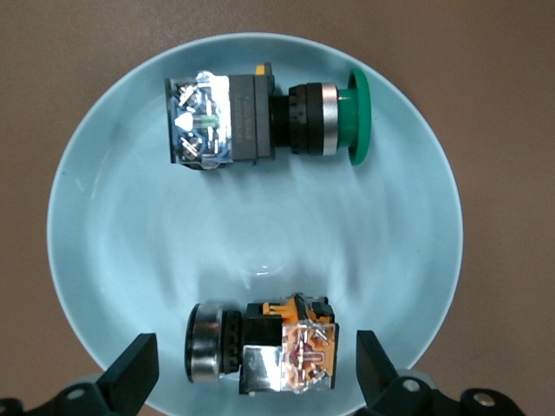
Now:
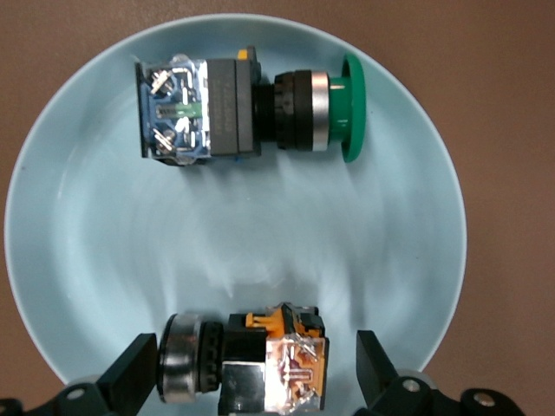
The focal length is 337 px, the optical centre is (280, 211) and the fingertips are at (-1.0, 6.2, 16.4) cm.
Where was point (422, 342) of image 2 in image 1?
[423, 329]
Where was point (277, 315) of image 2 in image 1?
[290, 304]
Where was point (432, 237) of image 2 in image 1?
[431, 233]
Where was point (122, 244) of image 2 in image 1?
[149, 241]
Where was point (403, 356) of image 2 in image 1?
[404, 348]
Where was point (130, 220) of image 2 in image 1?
[156, 219]
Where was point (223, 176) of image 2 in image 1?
[240, 178]
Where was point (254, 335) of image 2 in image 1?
[270, 322]
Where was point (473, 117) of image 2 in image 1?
[469, 121]
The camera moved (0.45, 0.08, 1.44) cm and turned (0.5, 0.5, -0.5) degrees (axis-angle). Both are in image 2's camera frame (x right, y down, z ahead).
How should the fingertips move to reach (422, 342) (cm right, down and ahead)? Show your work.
Match in image 1: (423, 329)
Lens distortion: small
Corrected for the turn = (423, 329) rotated by (-0.5, -0.5, 0.5) degrees = (419, 333)
Parallax in y = 333 - 342 = -9 px, too small to triangulate
Depth by eye ~ 14.7 cm
Right of the camera = (x - centre x) * depth / focal length = (422 - 280) * 14.7 / 337 = 6.2 cm
Down from the camera = (y - centre y) * depth / focal length = (342 - 211) * 14.7 / 337 = 5.7 cm
From the fingertips = (right, down, depth) - fingertips = (6.2, 5.7, 14.7) - (-1.0, 6.2, 16.4) = (7.2, -0.5, -1.7) cm
Is that point where the fingertips would close? no
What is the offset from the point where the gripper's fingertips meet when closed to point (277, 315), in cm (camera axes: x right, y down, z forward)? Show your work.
Match in image 1: (290, 304)
Lens distortion: small
Corrected for the turn = (290, 304) rotated by (-0.5, -0.5, 0.5) degrees = (286, 307)
Parallax in x = 286 - 277 = 9 px, too small to triangulate
Depth by eye ~ 14.8 cm
Right of the camera = (x - centre x) * depth / focal length = (277 - 280) * 14.8 / 337 = -0.1 cm
Down from the camera = (y - centre y) * depth / focal length = (315 - 211) * 14.8 / 337 = 4.6 cm
From the fingertips = (right, down, depth) - fingertips = (-0.1, 4.6, 14.8) - (-1.0, 6.2, 16.4) = (0.9, -1.6, -1.6) cm
Is that point where the fingertips would close? maybe
